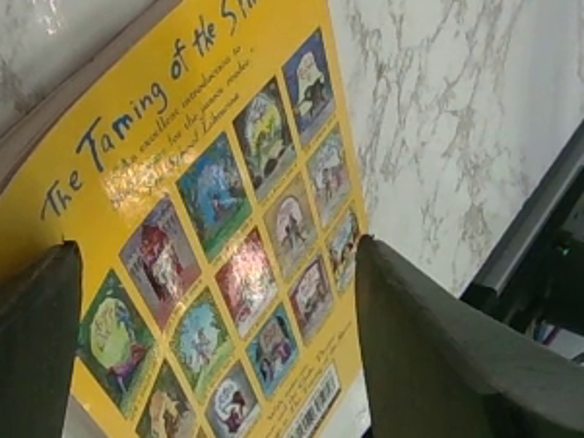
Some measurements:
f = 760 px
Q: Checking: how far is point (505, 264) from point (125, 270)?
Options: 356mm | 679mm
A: 356mm
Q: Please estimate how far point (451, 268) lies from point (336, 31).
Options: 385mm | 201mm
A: 201mm
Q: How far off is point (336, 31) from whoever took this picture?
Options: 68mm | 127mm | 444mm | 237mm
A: 237mm
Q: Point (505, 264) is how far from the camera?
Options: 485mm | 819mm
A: 485mm
